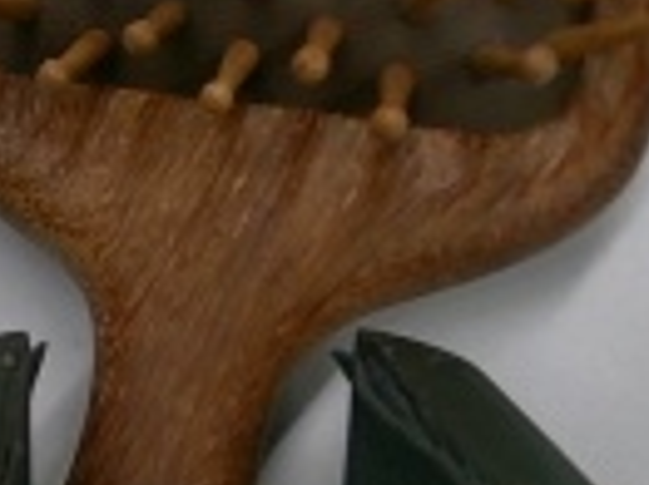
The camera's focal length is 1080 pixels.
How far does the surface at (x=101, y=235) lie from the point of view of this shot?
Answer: 9.0 centimeters.
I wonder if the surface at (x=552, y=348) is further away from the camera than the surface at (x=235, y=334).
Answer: Yes.
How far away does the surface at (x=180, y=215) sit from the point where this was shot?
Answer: 9.1 centimeters.
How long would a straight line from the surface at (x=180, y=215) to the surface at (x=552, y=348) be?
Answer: 4.8 centimeters.
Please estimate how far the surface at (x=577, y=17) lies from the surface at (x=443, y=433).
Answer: 3.9 centimeters.
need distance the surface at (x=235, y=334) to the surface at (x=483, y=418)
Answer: 2.1 centimeters.
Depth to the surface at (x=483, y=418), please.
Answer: 8.2 centimeters.
